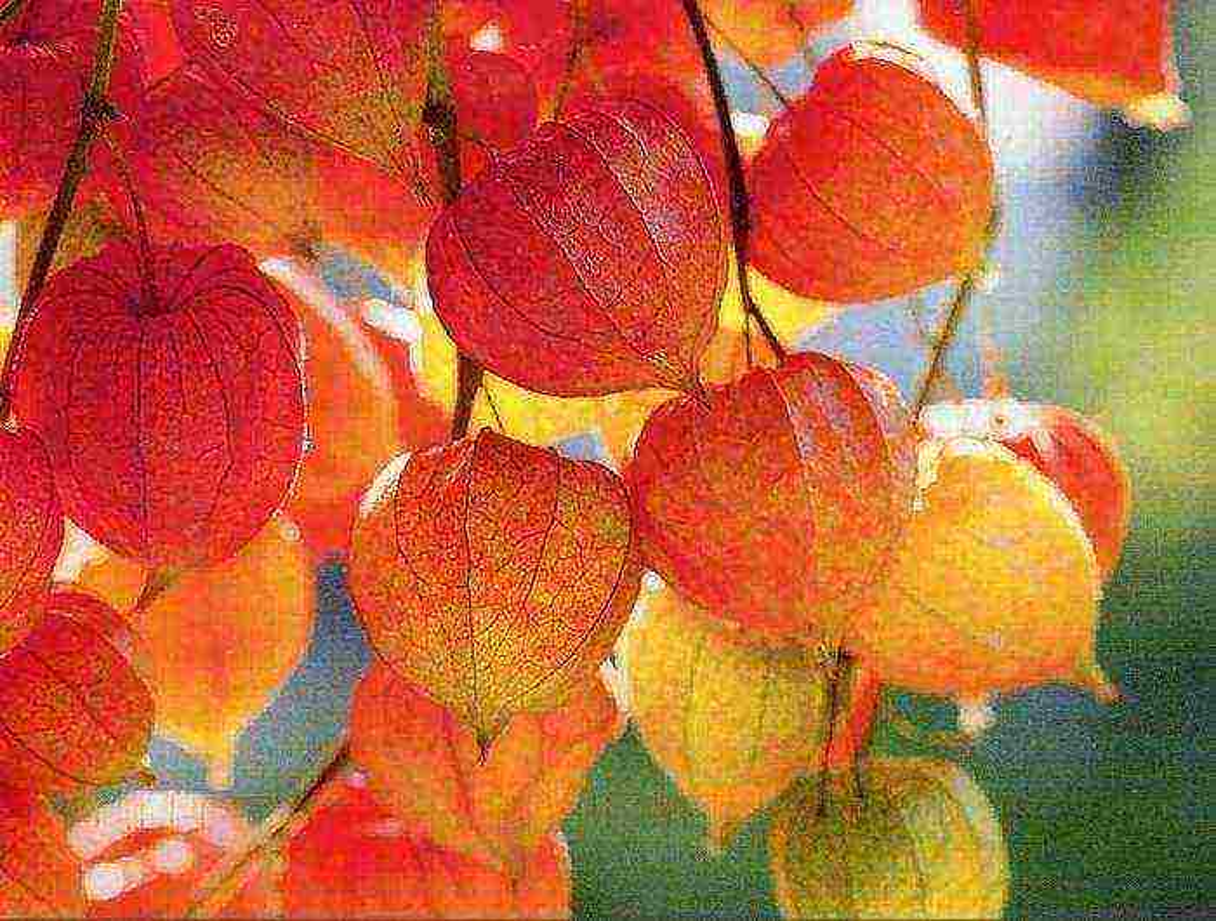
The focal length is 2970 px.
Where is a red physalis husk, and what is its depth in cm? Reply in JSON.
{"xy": [167, 397], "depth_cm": 47.9}
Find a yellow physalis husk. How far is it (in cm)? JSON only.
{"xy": [985, 581], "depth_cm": 50.8}
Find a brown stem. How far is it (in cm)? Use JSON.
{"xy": [266, 838], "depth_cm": 55.5}
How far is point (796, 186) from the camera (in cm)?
49.4
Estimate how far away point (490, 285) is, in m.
0.458
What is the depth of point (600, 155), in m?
0.462
